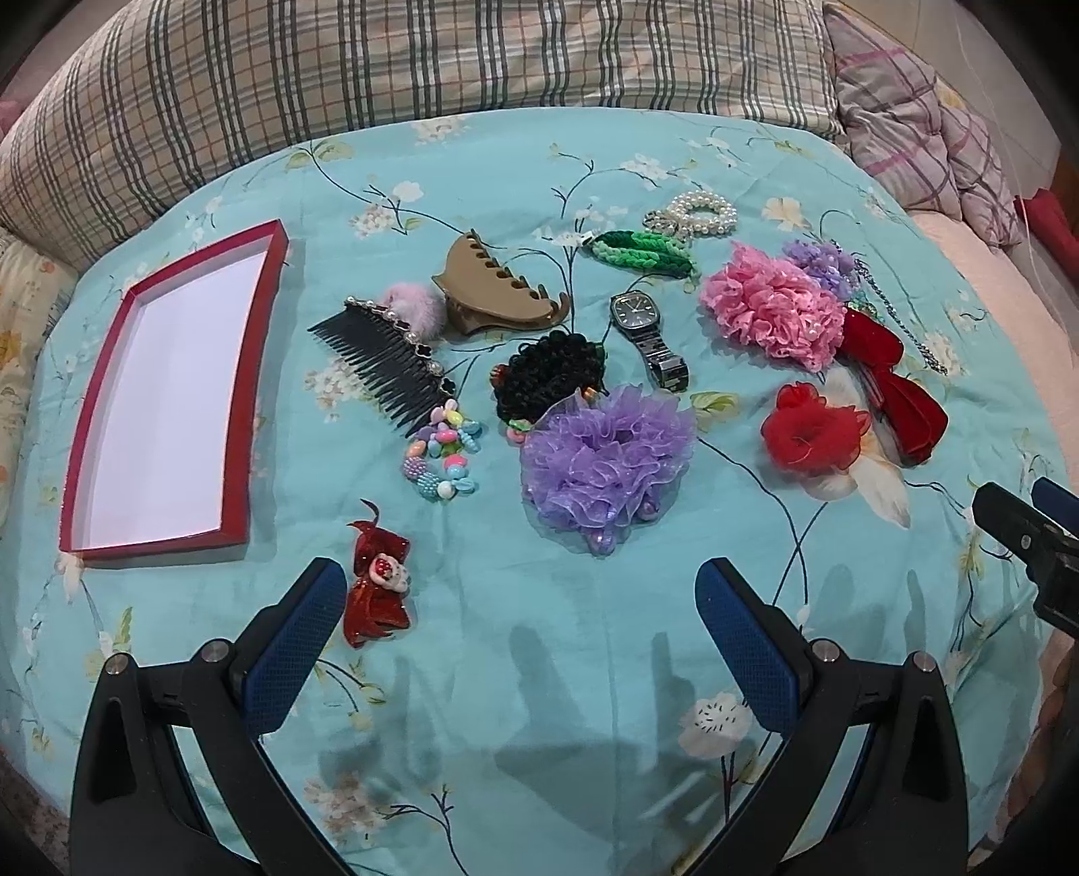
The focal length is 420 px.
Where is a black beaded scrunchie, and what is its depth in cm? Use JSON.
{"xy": [545, 372], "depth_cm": 21.7}
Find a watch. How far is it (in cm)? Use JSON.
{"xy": [634, 315], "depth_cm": 24.1}
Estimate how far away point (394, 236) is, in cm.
31.0
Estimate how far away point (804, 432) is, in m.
0.165
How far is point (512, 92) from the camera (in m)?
0.355
